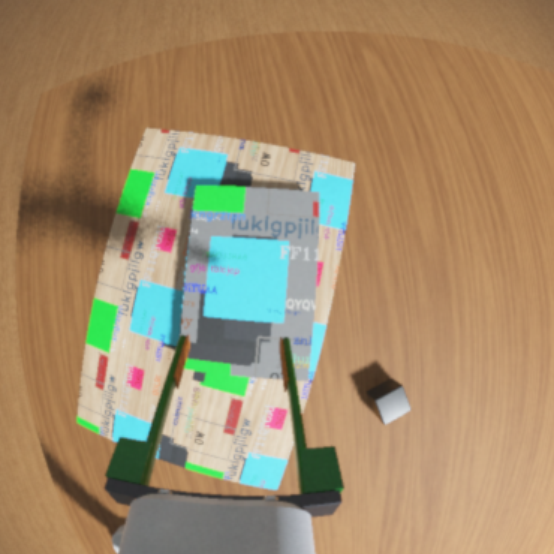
- How much distance separates the camera from the book near (x=250, y=280)?
- Roughly 264 mm
- is the surface at (x=440, y=75) behind the block near (x=388, y=400) depth-wise
- Yes
- Measure the straight-line distance from the book near (x=250, y=280) to the block near (x=388, y=400).
- Roughly 176 mm
- What distance separates the surface at (x=464, y=428) from the surface at (x=333, y=416)?
- Roughly 181 mm
